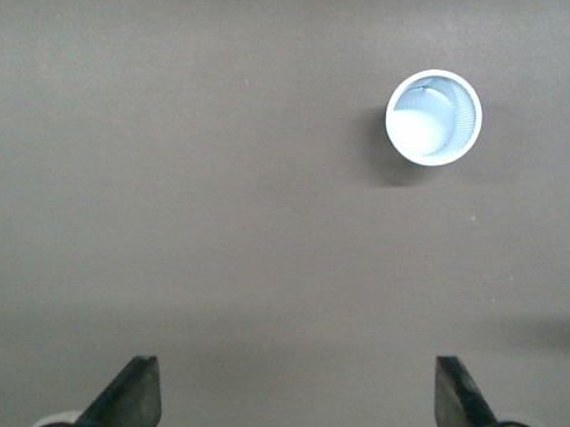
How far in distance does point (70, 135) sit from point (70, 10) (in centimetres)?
14.8

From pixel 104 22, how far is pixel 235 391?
1.571 ft

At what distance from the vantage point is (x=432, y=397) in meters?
0.573

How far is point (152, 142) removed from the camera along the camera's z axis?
22.79 inches

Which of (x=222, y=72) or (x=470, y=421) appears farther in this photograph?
(x=222, y=72)

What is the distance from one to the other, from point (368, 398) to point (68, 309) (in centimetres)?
39.7

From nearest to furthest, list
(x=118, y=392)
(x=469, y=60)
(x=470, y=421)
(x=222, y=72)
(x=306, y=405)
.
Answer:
(x=470, y=421)
(x=118, y=392)
(x=469, y=60)
(x=222, y=72)
(x=306, y=405)

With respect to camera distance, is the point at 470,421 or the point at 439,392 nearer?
the point at 470,421

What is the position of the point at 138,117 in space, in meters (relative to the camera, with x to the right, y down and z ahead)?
(-0.175, -0.116, 0.577)

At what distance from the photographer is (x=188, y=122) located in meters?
0.570

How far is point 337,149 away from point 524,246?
247mm

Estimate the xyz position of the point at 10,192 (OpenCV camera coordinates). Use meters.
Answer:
(-0.343, -0.026, 0.612)

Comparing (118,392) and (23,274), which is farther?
(23,274)

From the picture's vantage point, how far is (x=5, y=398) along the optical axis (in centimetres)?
65.2

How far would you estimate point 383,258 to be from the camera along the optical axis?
559mm

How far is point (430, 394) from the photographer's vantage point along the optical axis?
57.3 centimetres

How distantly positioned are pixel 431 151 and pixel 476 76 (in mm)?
101

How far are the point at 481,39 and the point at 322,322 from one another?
14.98 inches

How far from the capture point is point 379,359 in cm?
57.6

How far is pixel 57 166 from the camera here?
1.965 feet

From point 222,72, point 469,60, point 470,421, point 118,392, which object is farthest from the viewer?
point 222,72

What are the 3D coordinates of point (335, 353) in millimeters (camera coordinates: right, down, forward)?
(63, 173, 582)

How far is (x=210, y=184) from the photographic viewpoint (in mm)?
576
